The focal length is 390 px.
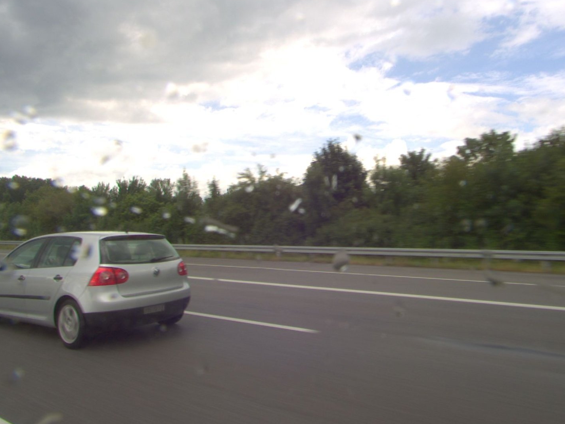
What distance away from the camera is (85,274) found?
16.3ft

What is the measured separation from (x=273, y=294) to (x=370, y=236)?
1834cm

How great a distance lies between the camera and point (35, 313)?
5592 mm

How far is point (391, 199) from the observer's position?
105 ft

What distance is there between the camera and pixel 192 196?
3993cm

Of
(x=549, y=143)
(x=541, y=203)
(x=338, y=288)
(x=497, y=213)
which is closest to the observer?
(x=338, y=288)

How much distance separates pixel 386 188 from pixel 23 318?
29902mm

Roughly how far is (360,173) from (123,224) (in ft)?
85.5

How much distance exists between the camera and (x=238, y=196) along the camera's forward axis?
34.0 meters

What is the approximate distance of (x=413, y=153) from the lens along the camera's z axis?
42.9 m

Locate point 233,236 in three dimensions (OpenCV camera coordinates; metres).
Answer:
(-4.13, 2.04, 33.00)

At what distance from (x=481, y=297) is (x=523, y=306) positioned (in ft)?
3.73

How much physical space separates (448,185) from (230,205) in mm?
17416

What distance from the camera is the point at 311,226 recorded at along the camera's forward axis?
98.5ft

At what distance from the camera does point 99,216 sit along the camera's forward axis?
48.8 metres

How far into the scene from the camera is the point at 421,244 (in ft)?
81.6

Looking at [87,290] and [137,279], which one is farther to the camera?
[87,290]

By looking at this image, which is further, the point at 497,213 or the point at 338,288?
the point at 497,213

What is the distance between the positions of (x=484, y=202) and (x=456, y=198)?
249 cm

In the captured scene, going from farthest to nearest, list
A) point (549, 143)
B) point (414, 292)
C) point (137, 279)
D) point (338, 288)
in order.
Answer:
point (549, 143), point (338, 288), point (414, 292), point (137, 279)

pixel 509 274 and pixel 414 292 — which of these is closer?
pixel 414 292

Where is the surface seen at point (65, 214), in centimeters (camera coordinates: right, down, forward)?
(-2727, 39, 4984)

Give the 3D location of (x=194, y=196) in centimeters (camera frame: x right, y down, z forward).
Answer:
(-885, -151, 3970)
